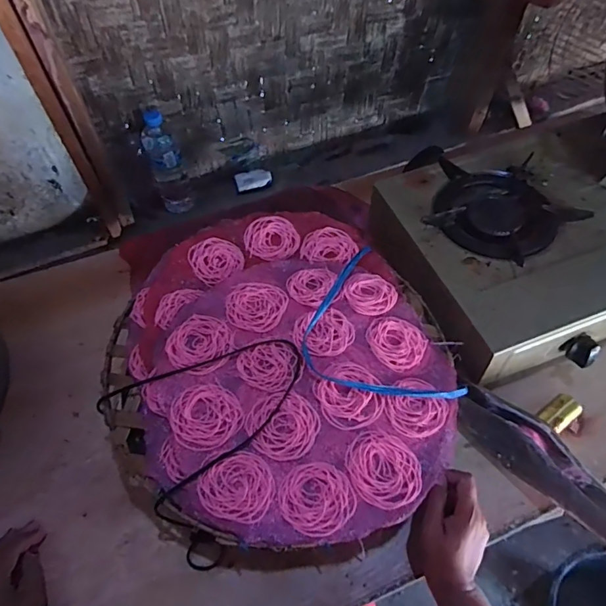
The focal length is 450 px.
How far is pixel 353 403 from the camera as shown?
0.531 metres

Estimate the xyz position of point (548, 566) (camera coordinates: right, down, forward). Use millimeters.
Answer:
(717, 771, 1315)

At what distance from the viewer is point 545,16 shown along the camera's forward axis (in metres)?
1.078

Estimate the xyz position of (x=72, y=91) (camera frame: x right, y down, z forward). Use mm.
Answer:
(-364, -335, 712)

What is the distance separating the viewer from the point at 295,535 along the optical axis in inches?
18.07

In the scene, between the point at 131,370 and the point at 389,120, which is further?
the point at 389,120

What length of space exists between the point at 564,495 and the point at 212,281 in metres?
0.501

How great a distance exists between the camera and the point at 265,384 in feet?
1.762

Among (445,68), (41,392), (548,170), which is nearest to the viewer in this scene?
(41,392)

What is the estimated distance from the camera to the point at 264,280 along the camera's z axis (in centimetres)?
62.1

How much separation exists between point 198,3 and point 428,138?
2.122 feet

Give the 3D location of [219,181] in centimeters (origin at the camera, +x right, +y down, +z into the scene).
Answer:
(-18.9, -27.7, 102.3)

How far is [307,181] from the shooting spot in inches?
41.20

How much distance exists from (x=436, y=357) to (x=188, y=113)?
2.253 ft

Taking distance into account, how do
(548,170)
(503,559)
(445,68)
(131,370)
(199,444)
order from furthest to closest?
1. (503,559)
2. (445,68)
3. (548,170)
4. (131,370)
5. (199,444)

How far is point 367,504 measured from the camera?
18.76 inches

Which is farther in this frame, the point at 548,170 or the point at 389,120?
the point at 389,120

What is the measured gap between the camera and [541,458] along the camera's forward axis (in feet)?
1.710

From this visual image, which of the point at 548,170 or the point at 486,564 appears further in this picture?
the point at 486,564

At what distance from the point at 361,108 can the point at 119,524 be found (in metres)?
0.962

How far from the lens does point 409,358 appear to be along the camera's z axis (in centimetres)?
56.9

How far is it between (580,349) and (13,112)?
93.7 cm

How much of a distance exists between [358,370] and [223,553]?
26.8cm
